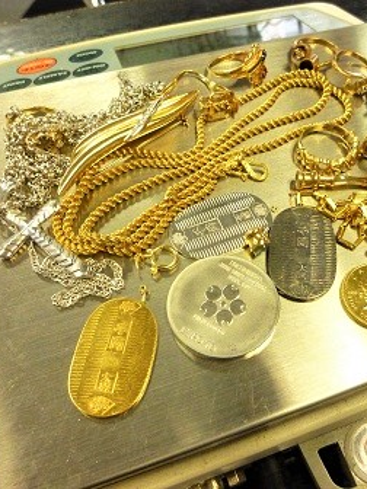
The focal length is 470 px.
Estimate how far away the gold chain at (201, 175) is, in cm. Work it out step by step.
Opposite edges: (52, 232), (326, 77)
True size ~ 10.1 cm
Apparent size = sqrt((326 - 52)**2 + (232 - 77)**2) = 315 px
Distance = focal length * true size / apparent size = 470 * 10.1 / 315 = 15.1 cm
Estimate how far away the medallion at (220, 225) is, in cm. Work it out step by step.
Opposite edges: (169, 239), (270, 210)
True size ~ 3.1 cm
Apparent size = sqrt((270 - 169)**2 + (239 - 210)**2) = 105 px
Distance = focal length * true size / apparent size = 470 * 3.1 / 105 = 13.9 cm
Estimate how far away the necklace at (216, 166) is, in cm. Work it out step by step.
Opposite edges: (52, 232), (326, 77)
True size ~ 10.1 cm
Apparent size = sqrt((326 - 52)**2 + (232 - 77)**2) = 315 px
Distance = focal length * true size / apparent size = 470 * 10.1 / 315 = 15.1 cm
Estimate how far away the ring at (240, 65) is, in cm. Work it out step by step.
Opposite edges: (206, 70), (267, 70)
True size ~ 2.2 cm
Apparent size = 267 - 206 = 61 px
Distance = focal length * true size / apparent size = 470 * 2.2 / 61 = 17.0 cm
